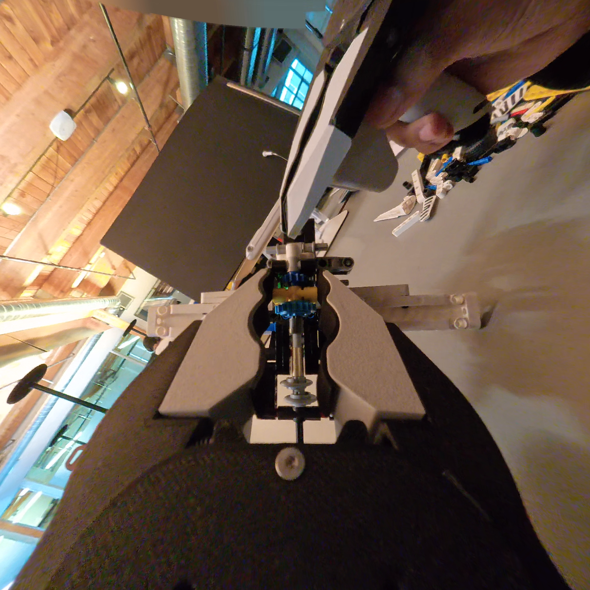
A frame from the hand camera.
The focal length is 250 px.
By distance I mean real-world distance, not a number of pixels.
Pixel (34, 492) and pixel (0, 296) are 4.41 meters apart.
Of pixel (232, 86) and pixel (34, 492), the more distant from the viewpoint is pixel (34, 492).
In this image, the depth of pixel (194, 169) is roughly 0.52 meters.
The Euclidean distance from pixel (10, 332) to pixel (352, 37) measures 5.34 meters.
Of pixel (352, 37) and pixel (10, 332), the one with the larger depth is pixel (10, 332).
In the real scene, pixel (232, 86) and pixel (48, 87) are separated by 3.51 meters, point to point.
